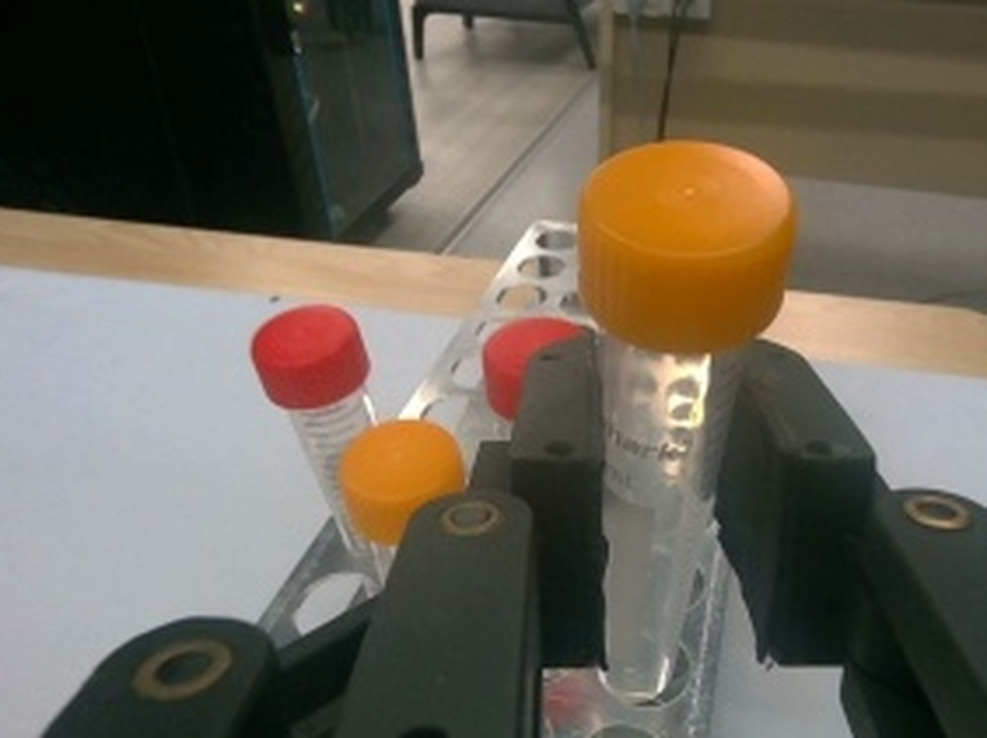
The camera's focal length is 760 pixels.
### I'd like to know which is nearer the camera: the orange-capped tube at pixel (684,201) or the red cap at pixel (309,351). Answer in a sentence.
Of the two, the orange-capped tube at pixel (684,201) and the red cap at pixel (309,351), the one nearest the camera is the orange-capped tube.

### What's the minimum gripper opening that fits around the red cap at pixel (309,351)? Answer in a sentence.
In reality, the red cap at pixel (309,351) is 2.0 centimeters wide.

